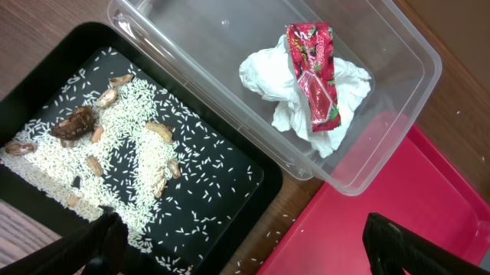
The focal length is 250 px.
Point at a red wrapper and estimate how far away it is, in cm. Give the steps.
Location: (310, 38)
Edge pixels: (297, 78), (334, 74)
Apparent size = sqrt((334 - 297)^2 + (78 - 74)^2) = 37 px
Real size: about 4.3 cm
Depth = focal length * real size / apparent size = 250 * 4.3 / 37 = 29.1 cm
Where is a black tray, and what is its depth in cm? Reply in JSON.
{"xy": [90, 39], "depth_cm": 26.3}
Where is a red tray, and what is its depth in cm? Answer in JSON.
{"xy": [419, 193], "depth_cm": 38.3}
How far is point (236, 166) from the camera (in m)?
0.315
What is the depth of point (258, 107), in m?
0.320
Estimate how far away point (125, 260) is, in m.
0.281
